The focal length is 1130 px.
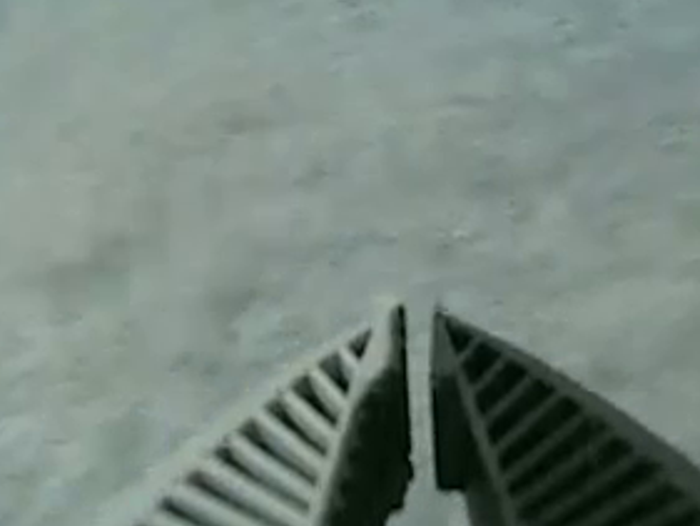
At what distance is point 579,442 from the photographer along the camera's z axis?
108 millimetres

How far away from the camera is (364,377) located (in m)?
0.117

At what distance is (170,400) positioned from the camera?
24.3 cm

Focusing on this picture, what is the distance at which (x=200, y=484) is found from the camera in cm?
10.1

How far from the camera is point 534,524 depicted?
99 mm

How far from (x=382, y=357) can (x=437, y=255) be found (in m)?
0.125

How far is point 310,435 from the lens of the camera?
10.8 centimetres

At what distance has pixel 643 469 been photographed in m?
0.101

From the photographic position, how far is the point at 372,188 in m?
0.261

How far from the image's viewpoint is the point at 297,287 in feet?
0.821

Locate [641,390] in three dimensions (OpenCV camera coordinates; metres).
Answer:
(0.056, 0.025, 0.216)

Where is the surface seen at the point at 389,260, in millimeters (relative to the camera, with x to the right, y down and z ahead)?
(9, 0, 248)

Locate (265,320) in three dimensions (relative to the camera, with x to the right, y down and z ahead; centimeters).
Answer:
(-1.8, 1.2, 24.8)
